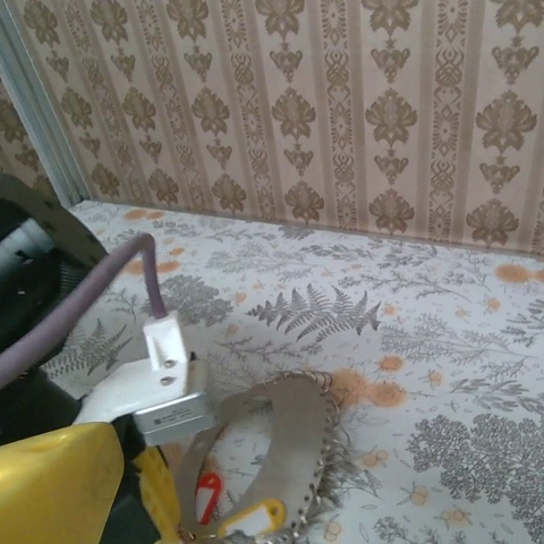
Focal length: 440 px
Query: Give the horizontal offset in the image from the fingertips to the yellow tag. Measure in mm. Digits only. Use signs: + is right.
Result: -51
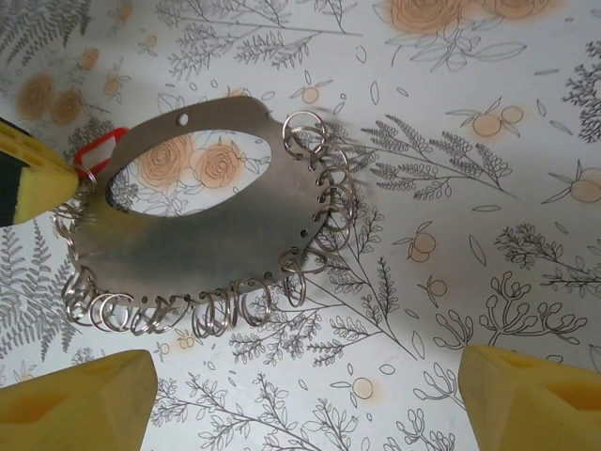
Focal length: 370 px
Query: Give the horizontal offset in the image from the fingertips to the red tag. Measure in mm. Digits only. Positive means right.
Result: -143
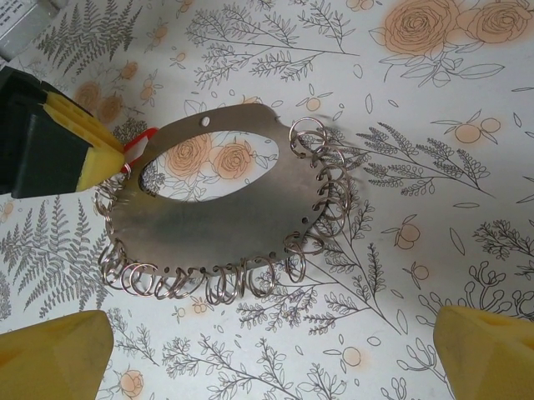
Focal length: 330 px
Query: Give the horizontal offset in the image from the fingertips to the red tag. Measure in mm. Digits only. Use signs: + is right.
Result: -109
